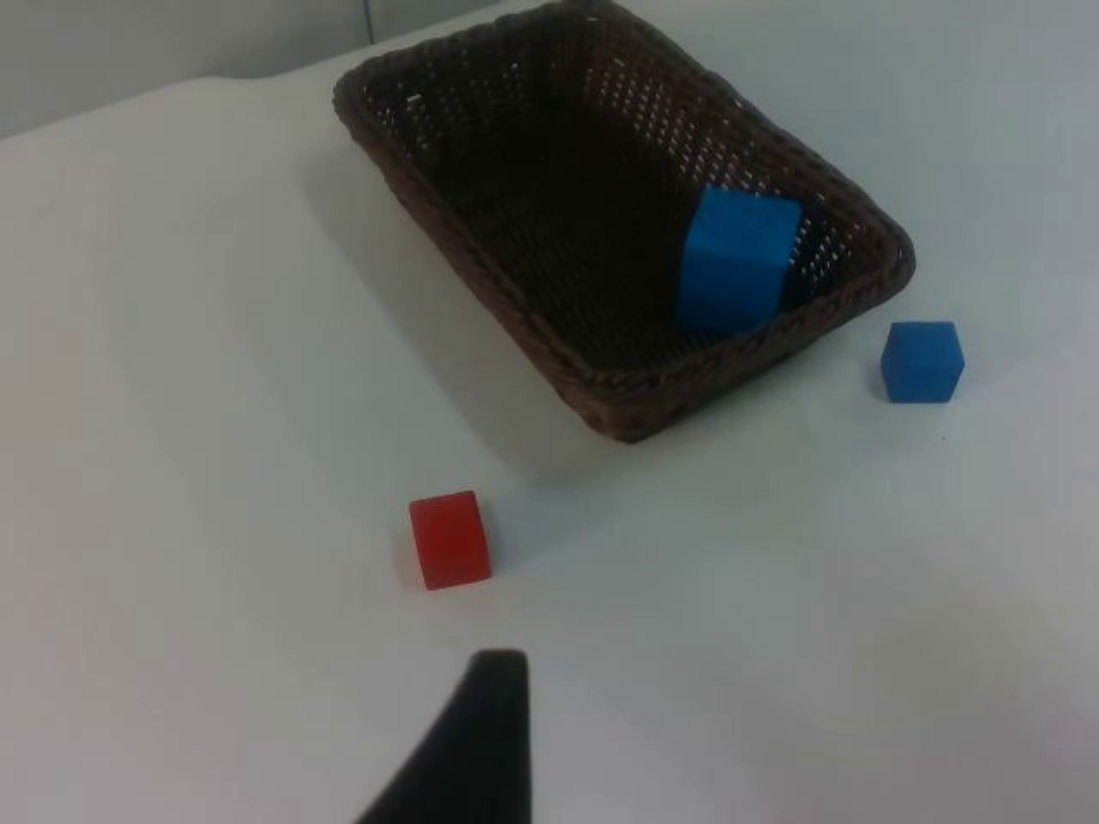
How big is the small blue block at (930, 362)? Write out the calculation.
Real size ≈ 3.9 cm
Edge pixels: (881, 362), (964, 362)
Apparent size = 964 − 881 = 83 px
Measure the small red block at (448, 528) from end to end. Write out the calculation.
Real size ≈ 3.9 cm
Edge pixels: (442, 497), (459, 584)
Apparent size = √((459 − 442)² + (584 − 497)²) = 89 px
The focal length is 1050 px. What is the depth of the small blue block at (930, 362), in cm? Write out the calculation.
Depth = focal length × real size ÷ apparent size = 1050 × 3.9 ÷ 83 = 49.3 cm
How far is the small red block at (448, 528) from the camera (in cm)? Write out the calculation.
Depth = focal length × real size ÷ apparent size = 1050 × 3.9 ÷ 89 = 46.0 cm
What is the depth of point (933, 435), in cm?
50.5
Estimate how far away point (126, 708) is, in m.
0.423
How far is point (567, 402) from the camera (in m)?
0.484
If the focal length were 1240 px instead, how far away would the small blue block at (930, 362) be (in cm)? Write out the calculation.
Depth = focal length × real size ÷ apparent size = 1240 × 3.9 ÷ 83 = 58.3 cm
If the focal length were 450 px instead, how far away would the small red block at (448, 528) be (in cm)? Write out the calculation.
Depth = focal length × real size ÷ apparent size = 450 × 3.9 ÷ 89 = 19.7 cm
